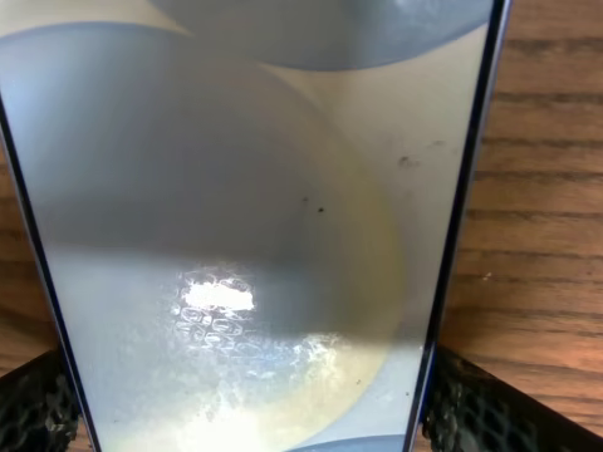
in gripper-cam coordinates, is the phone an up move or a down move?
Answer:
Up.
